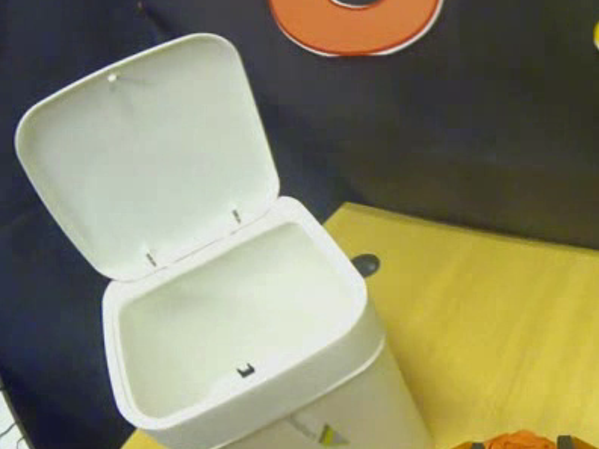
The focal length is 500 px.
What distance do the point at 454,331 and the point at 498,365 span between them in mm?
81

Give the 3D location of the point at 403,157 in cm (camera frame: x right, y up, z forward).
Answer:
(14.4, 10.6, 67.0)

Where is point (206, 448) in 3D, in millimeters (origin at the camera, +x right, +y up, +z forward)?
(-78, -161, 293)

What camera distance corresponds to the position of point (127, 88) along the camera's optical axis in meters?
0.35

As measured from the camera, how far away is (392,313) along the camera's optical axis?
63.5cm

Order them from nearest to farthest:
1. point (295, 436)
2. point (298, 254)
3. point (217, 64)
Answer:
point (295, 436) → point (217, 64) → point (298, 254)

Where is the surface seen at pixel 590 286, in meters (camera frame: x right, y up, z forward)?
(0.372, -0.095, 0.542)

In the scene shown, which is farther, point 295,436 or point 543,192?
point 543,192

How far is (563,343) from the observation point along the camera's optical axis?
0.49 m

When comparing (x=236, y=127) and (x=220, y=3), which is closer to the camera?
(x=236, y=127)

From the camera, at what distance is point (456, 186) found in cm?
64.6

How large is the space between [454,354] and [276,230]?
0.28 meters

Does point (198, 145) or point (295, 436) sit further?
point (198, 145)

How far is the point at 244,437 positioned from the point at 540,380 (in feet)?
1.16

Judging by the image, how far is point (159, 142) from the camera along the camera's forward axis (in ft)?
1.28

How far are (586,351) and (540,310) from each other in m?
0.09

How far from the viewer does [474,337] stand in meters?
0.55

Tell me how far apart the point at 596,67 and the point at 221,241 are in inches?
16.50

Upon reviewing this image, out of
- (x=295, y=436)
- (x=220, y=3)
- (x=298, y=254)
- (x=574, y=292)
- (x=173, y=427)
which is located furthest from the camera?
(x=220, y=3)

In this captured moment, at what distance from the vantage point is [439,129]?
0.59 m

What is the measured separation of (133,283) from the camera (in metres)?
0.44

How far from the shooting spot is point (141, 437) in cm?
65.1

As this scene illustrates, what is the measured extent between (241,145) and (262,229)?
8.8cm
